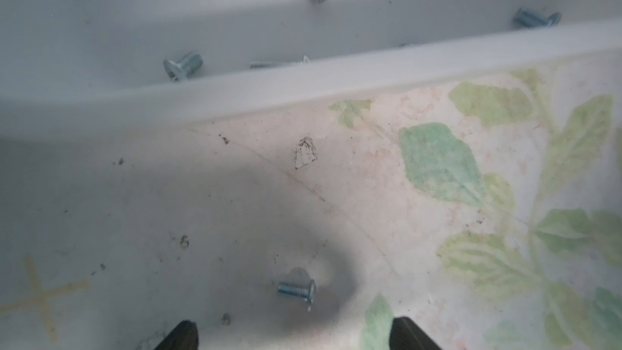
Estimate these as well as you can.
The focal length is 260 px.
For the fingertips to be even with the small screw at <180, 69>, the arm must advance 0.041 m.
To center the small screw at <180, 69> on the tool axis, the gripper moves 0.044 m to the left and 0.078 m up.
